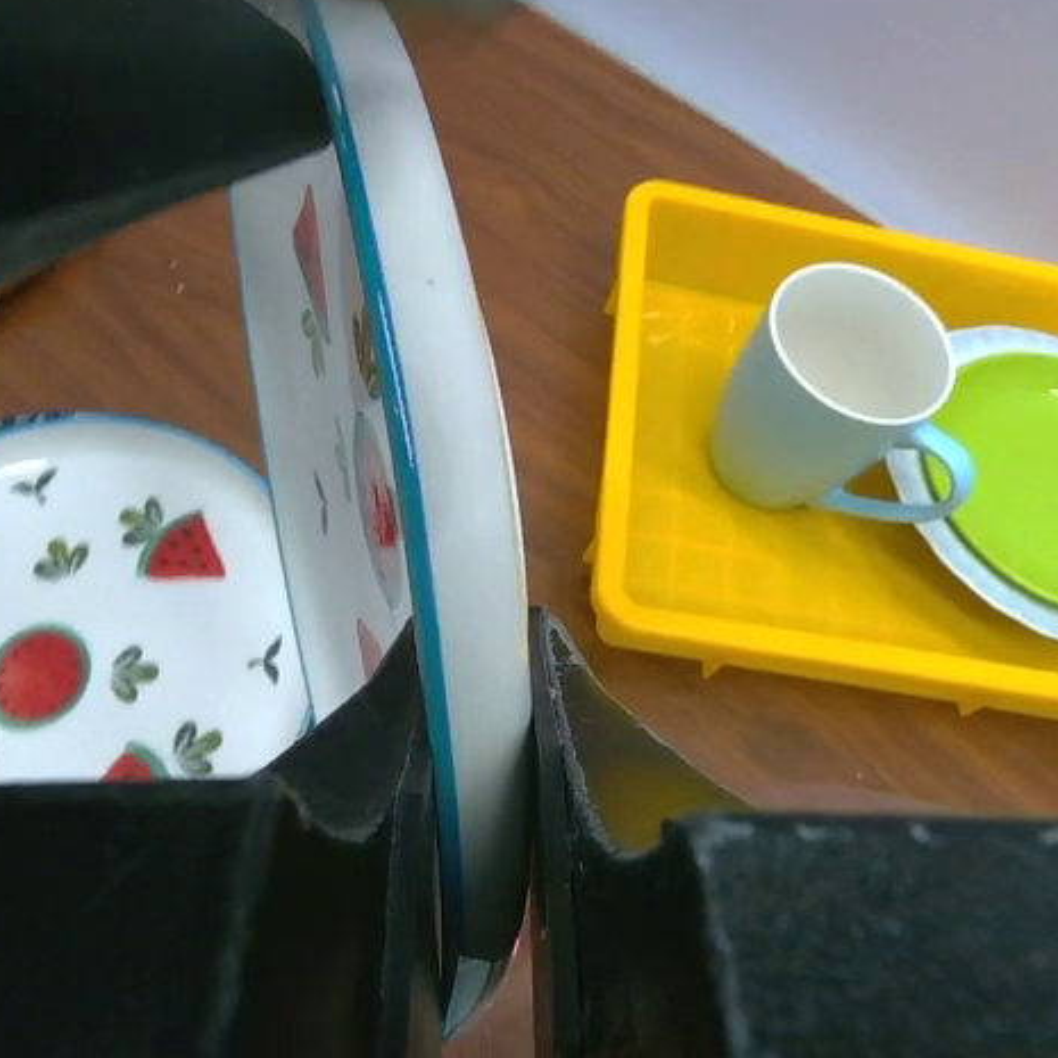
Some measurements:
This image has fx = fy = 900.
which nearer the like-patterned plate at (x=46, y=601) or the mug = the like-patterned plate
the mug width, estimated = 0.088 metres
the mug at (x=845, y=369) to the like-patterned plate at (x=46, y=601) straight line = 0.356 metres
